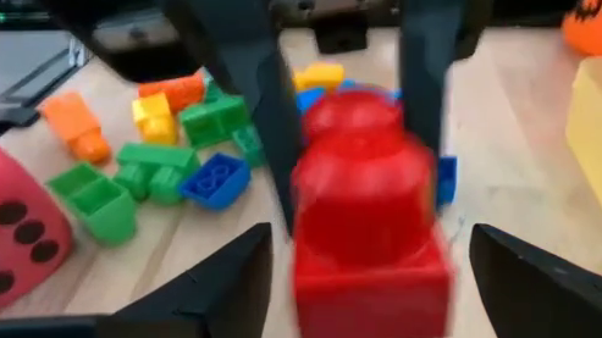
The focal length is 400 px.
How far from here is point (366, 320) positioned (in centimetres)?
9.3

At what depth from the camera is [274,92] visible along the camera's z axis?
0.128m

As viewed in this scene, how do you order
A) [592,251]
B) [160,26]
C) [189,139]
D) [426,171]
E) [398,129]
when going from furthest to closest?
[189,139] > [592,251] > [160,26] > [398,129] > [426,171]

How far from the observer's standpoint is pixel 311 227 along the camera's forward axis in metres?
0.094

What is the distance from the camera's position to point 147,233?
11.76 inches

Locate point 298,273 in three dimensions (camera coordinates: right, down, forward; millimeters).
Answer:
(0, 25, 93)

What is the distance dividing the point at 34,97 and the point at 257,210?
32.8 cm

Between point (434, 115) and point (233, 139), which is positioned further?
point (233, 139)

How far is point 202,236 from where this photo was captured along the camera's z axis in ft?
0.956

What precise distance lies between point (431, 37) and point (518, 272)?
2.88 inches

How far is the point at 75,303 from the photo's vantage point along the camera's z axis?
0.861ft

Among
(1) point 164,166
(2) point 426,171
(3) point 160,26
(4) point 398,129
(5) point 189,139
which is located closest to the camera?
(2) point 426,171

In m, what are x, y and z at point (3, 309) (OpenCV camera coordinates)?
(-0.187, 0.089, 0.264)

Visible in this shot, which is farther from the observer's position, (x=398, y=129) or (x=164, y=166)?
(x=164, y=166)

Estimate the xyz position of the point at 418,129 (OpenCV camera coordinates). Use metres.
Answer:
(0.035, -0.012, 0.116)

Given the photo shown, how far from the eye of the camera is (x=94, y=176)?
29.5 centimetres

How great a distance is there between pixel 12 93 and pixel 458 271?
0.507 meters

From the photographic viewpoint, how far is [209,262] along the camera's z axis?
0.082 meters

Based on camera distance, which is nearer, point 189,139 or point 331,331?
point 331,331

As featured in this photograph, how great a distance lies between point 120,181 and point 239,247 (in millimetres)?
251

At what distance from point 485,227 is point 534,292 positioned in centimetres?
2.6

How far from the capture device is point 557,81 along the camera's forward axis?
39.2cm

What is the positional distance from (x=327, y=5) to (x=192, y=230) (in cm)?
20.8
